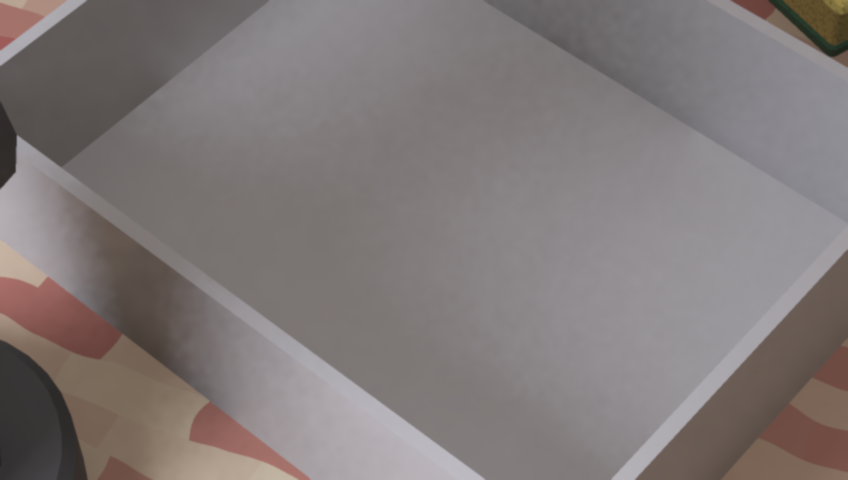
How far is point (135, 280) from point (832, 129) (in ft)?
0.813

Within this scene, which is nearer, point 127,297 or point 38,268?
point 127,297

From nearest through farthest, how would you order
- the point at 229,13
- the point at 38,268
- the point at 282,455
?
1. the point at 282,455
2. the point at 38,268
3. the point at 229,13

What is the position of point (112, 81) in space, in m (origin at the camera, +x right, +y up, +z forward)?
(-0.116, 0.059, 0.754)

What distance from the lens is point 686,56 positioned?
29.10 inches

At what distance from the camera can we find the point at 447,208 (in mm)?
743

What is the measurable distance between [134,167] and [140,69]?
38mm

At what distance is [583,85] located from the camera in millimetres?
779

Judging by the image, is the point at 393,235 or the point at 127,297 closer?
the point at 127,297

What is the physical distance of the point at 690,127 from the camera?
2.510 feet

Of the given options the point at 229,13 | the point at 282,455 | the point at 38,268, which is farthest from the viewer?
the point at 229,13

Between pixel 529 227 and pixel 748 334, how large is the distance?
5.24 inches

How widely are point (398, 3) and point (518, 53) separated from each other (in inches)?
2.15

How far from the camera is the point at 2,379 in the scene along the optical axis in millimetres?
663

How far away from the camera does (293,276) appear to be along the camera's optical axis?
0.726 meters

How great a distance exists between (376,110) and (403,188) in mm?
40

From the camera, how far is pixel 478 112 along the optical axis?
2.531ft

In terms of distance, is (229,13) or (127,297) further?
(229,13)

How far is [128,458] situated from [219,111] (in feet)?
0.505

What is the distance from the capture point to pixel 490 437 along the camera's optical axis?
68.4cm

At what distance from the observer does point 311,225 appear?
740mm

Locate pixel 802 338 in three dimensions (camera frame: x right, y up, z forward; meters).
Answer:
(0.124, -0.032, 0.660)

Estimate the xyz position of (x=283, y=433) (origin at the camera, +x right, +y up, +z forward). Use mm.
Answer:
(-47, -64, 669)
